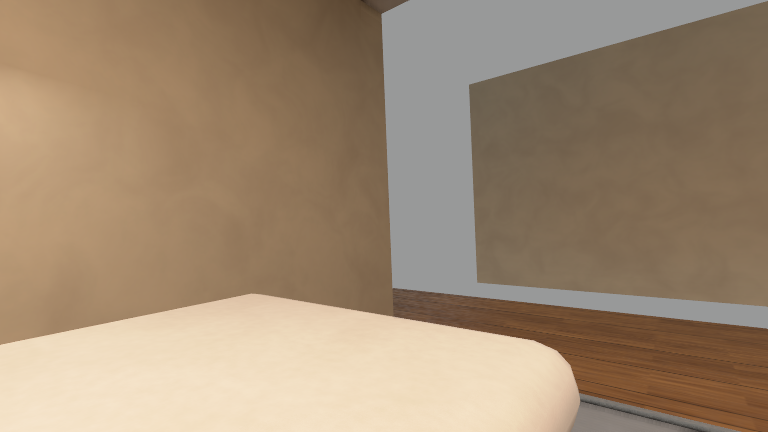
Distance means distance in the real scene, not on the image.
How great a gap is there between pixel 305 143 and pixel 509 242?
10.574 feet

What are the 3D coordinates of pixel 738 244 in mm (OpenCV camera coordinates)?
(3261, 262, 3374)

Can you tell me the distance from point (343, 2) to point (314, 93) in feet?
2.71

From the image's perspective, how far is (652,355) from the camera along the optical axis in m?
2.29

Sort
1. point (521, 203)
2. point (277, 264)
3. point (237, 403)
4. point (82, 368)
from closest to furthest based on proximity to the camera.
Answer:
point (237, 403), point (82, 368), point (277, 264), point (521, 203)

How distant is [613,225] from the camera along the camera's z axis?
13.067 feet

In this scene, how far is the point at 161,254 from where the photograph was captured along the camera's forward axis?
5.628 ft

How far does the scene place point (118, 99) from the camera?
5.263 ft

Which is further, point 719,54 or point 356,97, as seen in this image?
point 719,54

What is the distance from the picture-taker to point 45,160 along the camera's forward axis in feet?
4.63

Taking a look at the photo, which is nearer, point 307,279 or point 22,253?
point 22,253

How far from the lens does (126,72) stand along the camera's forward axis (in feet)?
5.35

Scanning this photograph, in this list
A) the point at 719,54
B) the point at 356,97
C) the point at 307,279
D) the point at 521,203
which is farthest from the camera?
the point at 521,203

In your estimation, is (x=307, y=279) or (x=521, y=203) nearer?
(x=307, y=279)

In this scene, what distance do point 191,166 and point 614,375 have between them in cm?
251.7

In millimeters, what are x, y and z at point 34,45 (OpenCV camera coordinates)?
(-1332, -650, 1398)

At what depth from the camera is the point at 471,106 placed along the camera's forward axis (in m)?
4.98

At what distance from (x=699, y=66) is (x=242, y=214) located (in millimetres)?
4333

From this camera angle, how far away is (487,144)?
15.920 feet

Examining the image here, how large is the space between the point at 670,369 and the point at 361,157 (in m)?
2.36

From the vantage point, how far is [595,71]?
13.324 feet

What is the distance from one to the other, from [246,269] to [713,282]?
13.681 ft

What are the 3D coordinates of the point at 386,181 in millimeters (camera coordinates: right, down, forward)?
(21, -289, 3073)
